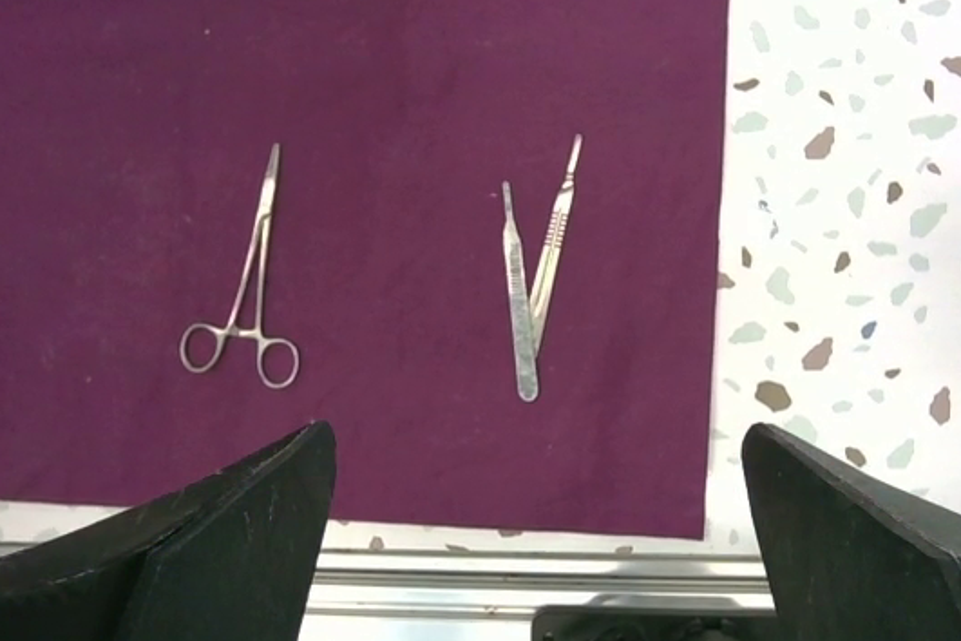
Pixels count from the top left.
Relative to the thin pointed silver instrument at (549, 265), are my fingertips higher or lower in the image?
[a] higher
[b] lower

[b] lower

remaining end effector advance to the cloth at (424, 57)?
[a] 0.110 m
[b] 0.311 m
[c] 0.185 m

[b] 0.311 m

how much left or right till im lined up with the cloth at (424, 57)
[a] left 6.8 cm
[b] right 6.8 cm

[a] left 6.8 cm

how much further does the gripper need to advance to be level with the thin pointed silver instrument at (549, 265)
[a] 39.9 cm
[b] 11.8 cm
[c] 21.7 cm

[c] 21.7 cm

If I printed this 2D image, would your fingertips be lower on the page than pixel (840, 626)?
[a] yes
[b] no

[b] no

